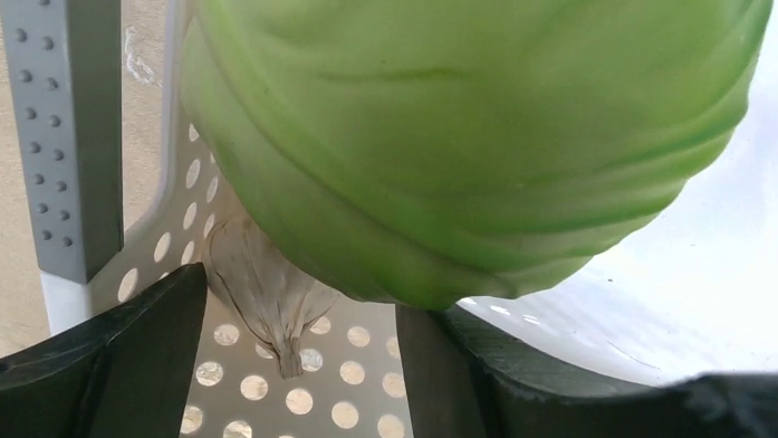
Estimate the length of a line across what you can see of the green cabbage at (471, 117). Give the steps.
Physical span ≈ 8.7 cm
Opposite edges: (190, 117), (741, 117)
Span in the image = 741 - 190 = 551 px
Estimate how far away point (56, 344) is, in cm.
8.4
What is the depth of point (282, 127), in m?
0.072
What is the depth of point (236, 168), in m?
0.084
